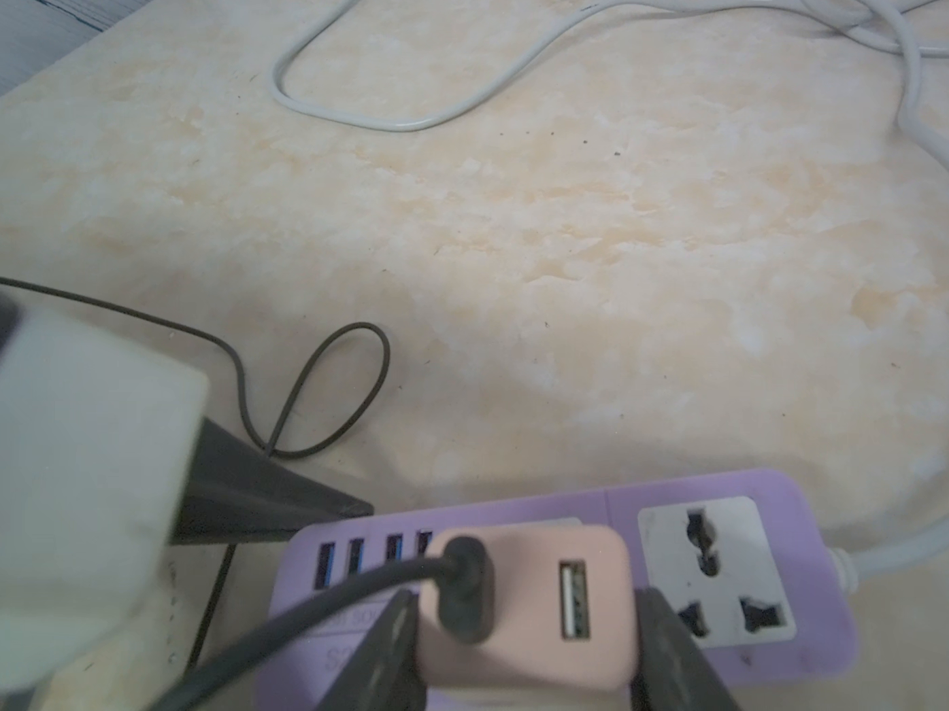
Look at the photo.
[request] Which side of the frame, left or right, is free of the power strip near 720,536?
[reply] left
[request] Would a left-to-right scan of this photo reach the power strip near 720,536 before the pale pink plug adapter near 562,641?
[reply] no
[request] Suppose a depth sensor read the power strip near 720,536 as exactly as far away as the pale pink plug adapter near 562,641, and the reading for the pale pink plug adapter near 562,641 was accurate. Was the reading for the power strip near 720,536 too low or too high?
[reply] too low
